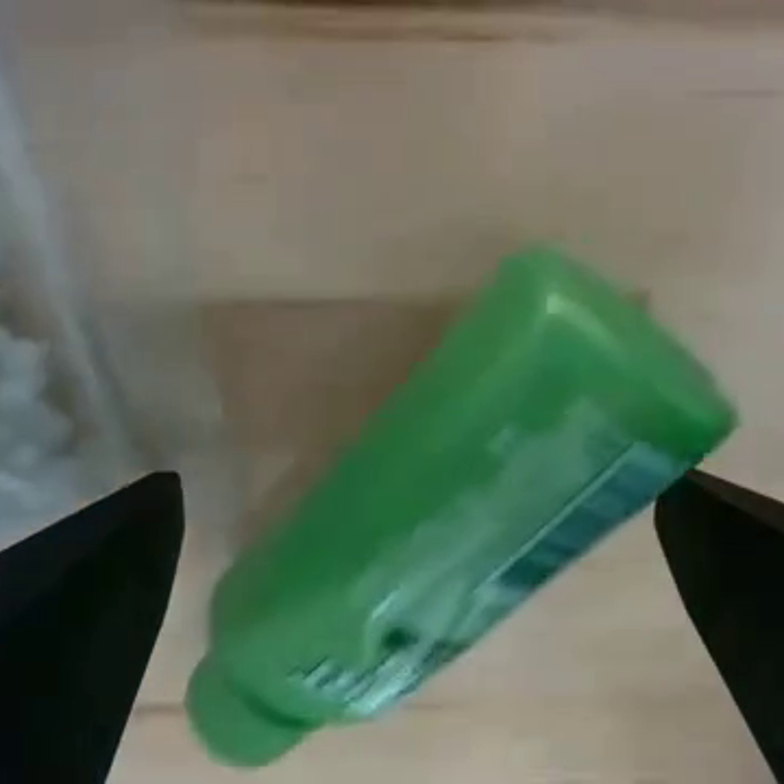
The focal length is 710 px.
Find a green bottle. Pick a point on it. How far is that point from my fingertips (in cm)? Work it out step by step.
Where the fingertips would meet: pixel (438, 510), depth ≈ 10.9 cm
Green bottle: pixel (558, 412), depth ≈ 7.9 cm
Forward = object depth - fingertip depth = 7.9 - 10.9 = -3.0 cm
Right of the fingertips ≈ 1.0 cm
Down from the fingertips ≈ -1.6 cm
Straight-line distance = √(forward² + right² + down²) = √((-3.0)² + 1.0² + (-1.6)²) = 3.5 cm
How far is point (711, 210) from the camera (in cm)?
9.3
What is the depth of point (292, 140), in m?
0.088
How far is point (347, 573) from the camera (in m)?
0.091
